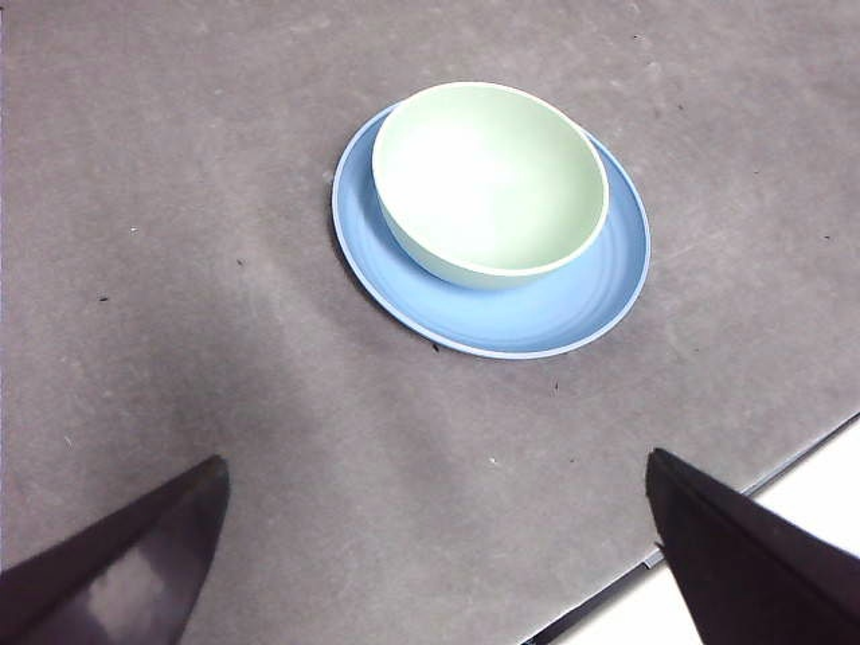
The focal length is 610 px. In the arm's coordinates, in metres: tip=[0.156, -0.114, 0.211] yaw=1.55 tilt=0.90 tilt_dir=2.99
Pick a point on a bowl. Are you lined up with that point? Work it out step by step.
Bowl: pixel (491, 183)
Spot straight below the gripper: (379, 594)
Offset right in the picture ≈ 0.063 m
Offset up in the picture ≈ 0.250 m
Picture right, in the arm's axes = (cos(yaw), sin(yaw)) = (cos(1.55), sin(1.55)) = (0.021, 1.000)
Picture up, in the arm's axes = (-sin(yaw), cos(yaw)) = (-1.000, 0.021)
Move = offset right × picture right + offset up × picture up = 0.063 × (0.021, 1.000) + 0.250 × (-1.000, 0.021) = (-0.249, 0.068) m
Goal = tip + move = (0.156, -0.114) + (-0.249, 0.068) = (-0.093, -0.046) m
Distance to move = √((-0.249)² + 0.068²) = 0.258 m
Lined up (within 0.02 m)? 0.258 ≥ 0.02, so no
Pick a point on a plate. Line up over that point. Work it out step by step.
Plate: pixel (565, 303)
Spot straight below the gripper: (379, 594)
Offset right in the picture ≈ 0.107 m
Offset up in the picture ≈ 0.164 m
Picture right, in the arm's axes = (cos(yaw), sin(yaw)) = (cos(1.55), sin(1.55)) = (0.021, 1.000)
Picture up, in the arm's axes = (-sin(yaw), cos(yaw)) = (-1.000, 0.021)
Move = offset right × picture right + offset up × picture up = 0.107 × (0.021, 1.000) + 0.164 × (-1.000, 0.021) = (-0.162, 0.110) m
Goal = tip + move = (0.156, -0.114) + (-0.162, 0.110) = (-0.006, -0.004) m
Distance to move = √((-0.162)² + 0.110²) = 0.196 m
Lined up before moving (within 0.02 m)? 0.196 ≥ 0.02, so no
